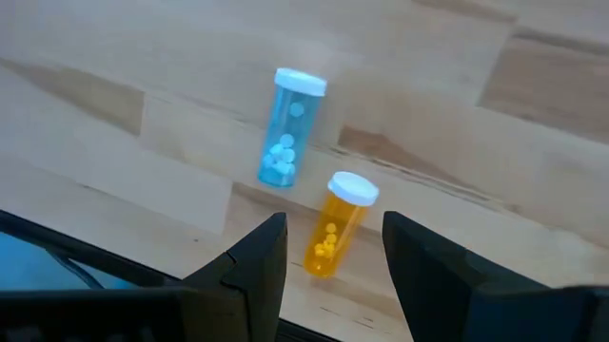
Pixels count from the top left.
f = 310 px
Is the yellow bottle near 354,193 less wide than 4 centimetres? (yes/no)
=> yes
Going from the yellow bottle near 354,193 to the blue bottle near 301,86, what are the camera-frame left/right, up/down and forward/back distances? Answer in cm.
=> left 2.8, then up 5.4, then back 1.2
